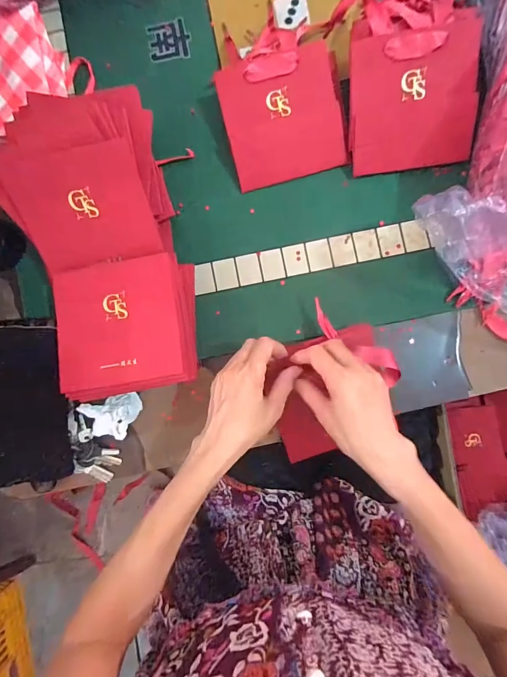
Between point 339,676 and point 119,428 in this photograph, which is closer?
point 339,676

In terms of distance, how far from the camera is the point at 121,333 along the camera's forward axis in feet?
1.28

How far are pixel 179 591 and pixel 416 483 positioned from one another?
319mm

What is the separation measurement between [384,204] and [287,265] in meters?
0.14

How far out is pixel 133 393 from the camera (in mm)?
448

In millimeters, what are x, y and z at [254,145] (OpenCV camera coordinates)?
(2, -244, 439)

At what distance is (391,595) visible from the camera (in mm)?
411

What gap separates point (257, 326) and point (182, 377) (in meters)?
0.12

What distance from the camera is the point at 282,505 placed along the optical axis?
18.74 inches

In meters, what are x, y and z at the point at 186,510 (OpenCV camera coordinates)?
(-0.064, 0.163, 0.328)

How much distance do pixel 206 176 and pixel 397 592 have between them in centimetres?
57.2

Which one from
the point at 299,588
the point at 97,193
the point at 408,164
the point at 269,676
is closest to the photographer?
the point at 269,676

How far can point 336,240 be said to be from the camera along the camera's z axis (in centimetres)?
44.9

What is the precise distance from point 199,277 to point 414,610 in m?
0.48

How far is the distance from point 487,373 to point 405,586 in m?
0.28

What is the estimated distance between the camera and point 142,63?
0.47 meters

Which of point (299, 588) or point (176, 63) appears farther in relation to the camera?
point (176, 63)

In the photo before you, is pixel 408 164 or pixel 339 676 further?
pixel 408 164

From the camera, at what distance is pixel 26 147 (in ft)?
1.19

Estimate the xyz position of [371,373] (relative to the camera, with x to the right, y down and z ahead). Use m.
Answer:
(0.117, 0.035, 0.344)

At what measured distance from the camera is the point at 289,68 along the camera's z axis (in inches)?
16.47

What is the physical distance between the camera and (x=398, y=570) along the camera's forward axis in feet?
1.44

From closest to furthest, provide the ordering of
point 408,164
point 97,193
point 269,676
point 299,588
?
point 269,676
point 299,588
point 97,193
point 408,164
